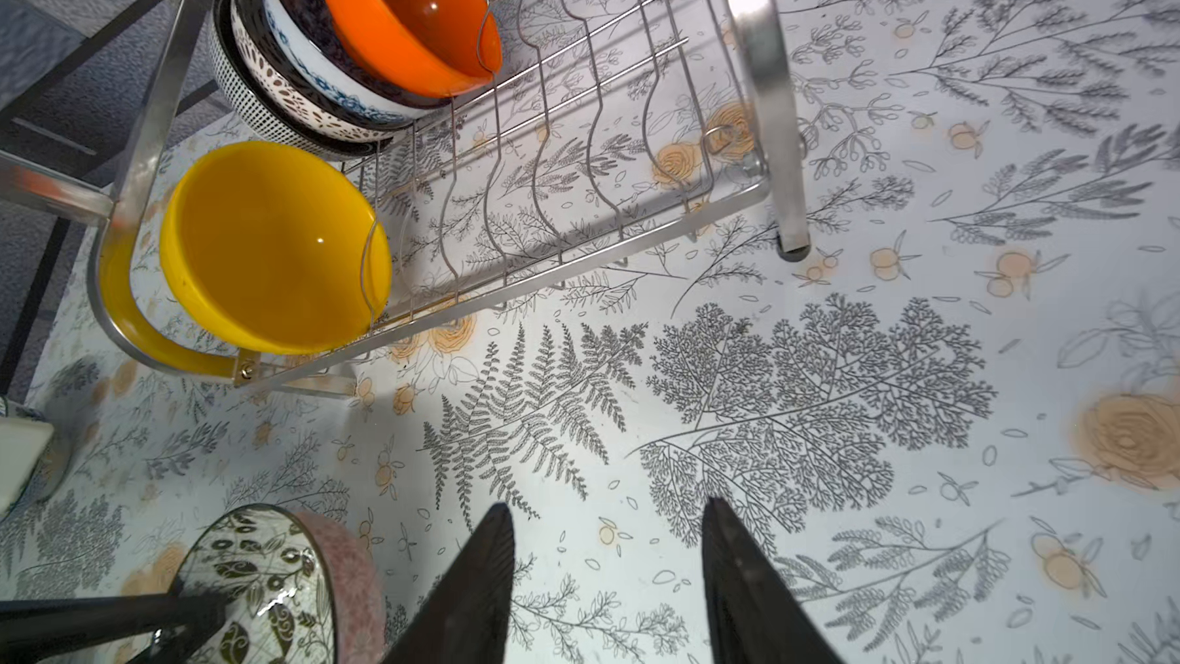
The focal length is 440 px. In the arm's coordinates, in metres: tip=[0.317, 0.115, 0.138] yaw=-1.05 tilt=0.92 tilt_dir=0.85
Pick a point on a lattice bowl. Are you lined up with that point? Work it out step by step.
Lattice bowl: pixel (228, 75)
Where the gripper would land, going straight down: (714, 495)
Gap right in the picture ≈ -0.226 m
Gap up in the picture ≈ 0.199 m
Picture right, in the arm's axes = (cos(yaw), sin(yaw)) = (cos(-1.05), sin(-1.05)) = (0.498, -0.867)
Picture up, in the arm's axes = (-sin(yaw), cos(yaw)) = (0.867, 0.498)
Move = gap right × picture right + gap up × picture up = -0.226 × (0.498, -0.867) + 0.199 × (0.867, 0.498) = (0.060, 0.295) m
Target = tip + move = (0.317, 0.115) + (0.060, 0.295) = (0.377, 0.410) m
Length of the move = √(0.060² + 0.295²) = 0.301 m
Lined up (within 0.02 m)? 0.301 ≥ 0.02, so no
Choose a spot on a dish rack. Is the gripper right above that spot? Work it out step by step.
Dish rack: pixel (751, 14)
Where the gripper would land, going straight down: (714, 495)
Gap right in the picture ≈ 0.045 m
Gap up in the picture ≈ 0.114 m
Picture right, in the arm's axes = (cos(yaw), sin(yaw)) = (cos(-1.05), sin(-1.05)) = (0.498, -0.867)
Picture up, in the arm's axes = (-sin(yaw), cos(yaw)) = (0.867, 0.498)
Move = gap right × picture right + gap up × picture up = 0.045 × (0.498, -0.867) + 0.114 × (0.867, 0.498) = (0.121, 0.018) m
Target = tip + move = (0.317, 0.115) + (0.121, 0.018) = (0.438, 0.133) m
Length of the move = √(0.121² + 0.018²) = 0.122 m
Lined up (within 0.02 m)? 0.122 ≥ 0.02, so no
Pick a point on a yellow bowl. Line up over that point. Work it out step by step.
Yellow bowl: pixel (266, 244)
Where the gripper would land, going straight down: (714, 495)
Gap right in the picture ≈ -0.216 m
Gap up in the picture ≈ 0.116 m
Picture right, in the arm's axes = (cos(yaw), sin(yaw)) = (cos(-1.05), sin(-1.05)) = (0.498, -0.867)
Picture up, in the arm's axes = (-sin(yaw), cos(yaw)) = (0.867, 0.498)
Move = gap right × picture right + gap up × picture up = -0.216 × (0.498, -0.867) + 0.116 × (0.867, 0.498) = (-0.007, 0.245) m
Target = tip + move = (0.317, 0.115) + (-0.007, 0.245) = (0.310, 0.360) m
Length of the move = √((-0.007)² + 0.245²) = 0.245 m
Lined up to begin with (within 0.02 m)? 0.245 ≥ 0.02, so no
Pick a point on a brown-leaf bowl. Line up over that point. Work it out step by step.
Brown-leaf bowl: pixel (266, 75)
Where the gripper would land, going straight down: (714, 495)
Gap right in the picture ≈ -0.202 m
Gap up in the picture ≈ 0.196 m
Picture right, in the arm's axes = (cos(yaw), sin(yaw)) = (cos(-1.05), sin(-1.05)) = (0.498, -0.867)
Picture up, in the arm's axes = (-sin(yaw), cos(yaw)) = (0.867, 0.498)
Move = gap right × picture right + gap up × picture up = -0.202 × (0.498, -0.867) + 0.196 × (0.867, 0.498) = (0.069, 0.273) m
Target = tip + move = (0.317, 0.115) + (0.069, 0.273) = (0.386, 0.388) m
Length of the move = √(0.069² + 0.273²) = 0.282 m
Lined up to begin with (within 0.02 m)? 0.282 ≥ 0.02, so no
